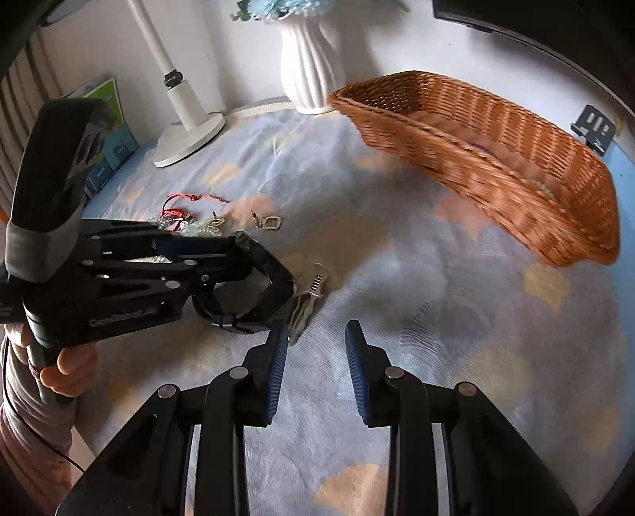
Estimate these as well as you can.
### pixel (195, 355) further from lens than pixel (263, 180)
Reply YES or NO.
NO

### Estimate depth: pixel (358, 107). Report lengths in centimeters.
18.1

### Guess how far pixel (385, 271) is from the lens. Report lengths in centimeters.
15.9

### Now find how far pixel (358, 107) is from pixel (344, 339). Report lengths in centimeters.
18.8

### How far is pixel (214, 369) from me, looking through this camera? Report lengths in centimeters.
14.2

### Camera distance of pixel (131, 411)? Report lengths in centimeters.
12.7

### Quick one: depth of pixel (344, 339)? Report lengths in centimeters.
14.0

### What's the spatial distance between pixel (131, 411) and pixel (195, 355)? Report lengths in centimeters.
8.7

